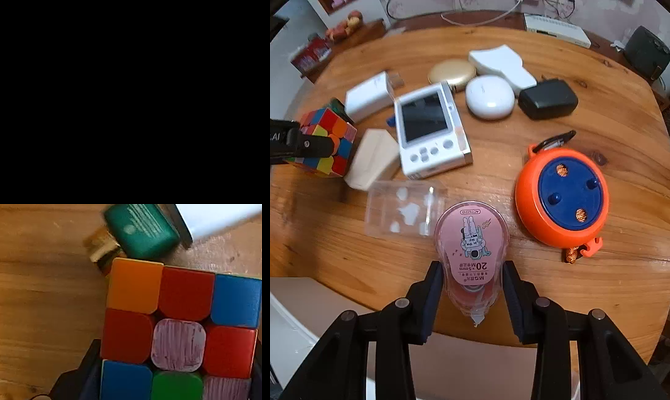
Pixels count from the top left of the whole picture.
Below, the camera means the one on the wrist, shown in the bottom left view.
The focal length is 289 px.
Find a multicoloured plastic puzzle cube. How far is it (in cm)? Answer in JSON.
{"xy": [180, 342], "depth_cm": 9.7}
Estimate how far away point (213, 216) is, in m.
0.15
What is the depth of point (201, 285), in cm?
9.9
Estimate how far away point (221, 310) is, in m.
0.10
